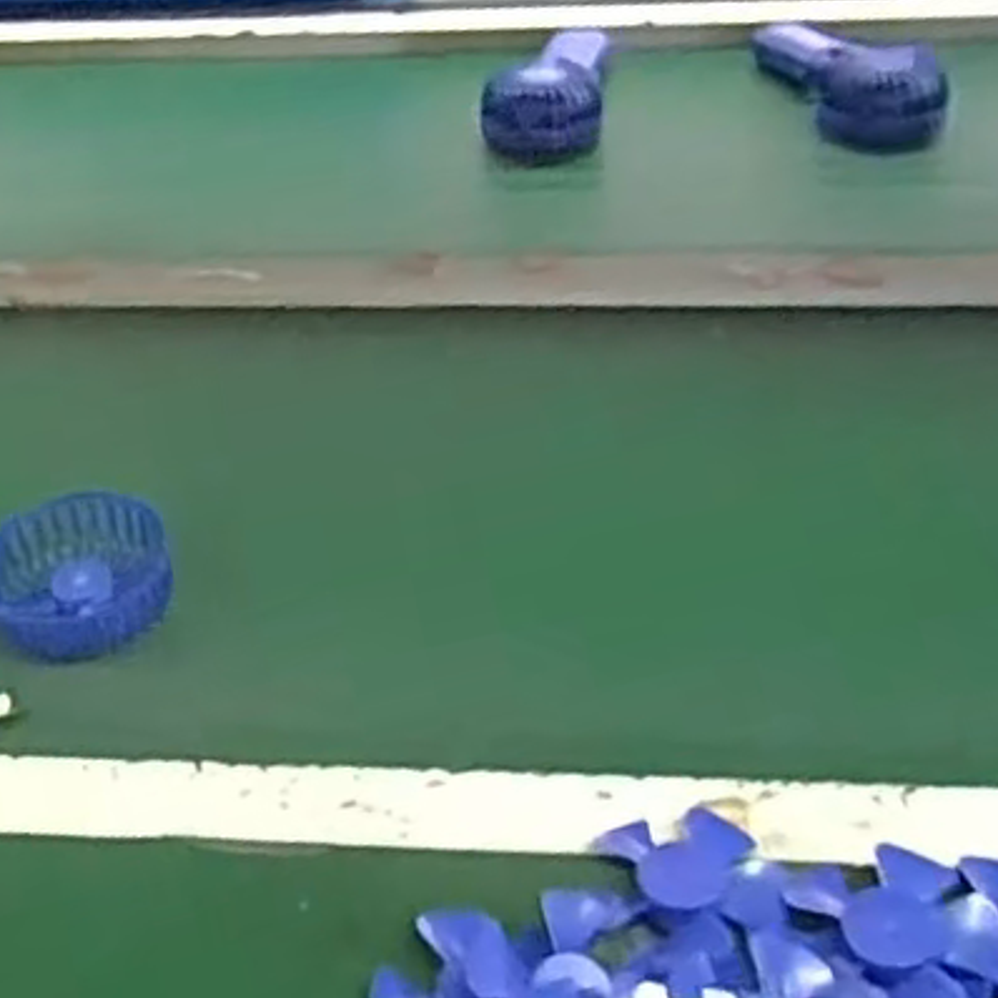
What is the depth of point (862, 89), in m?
1.06
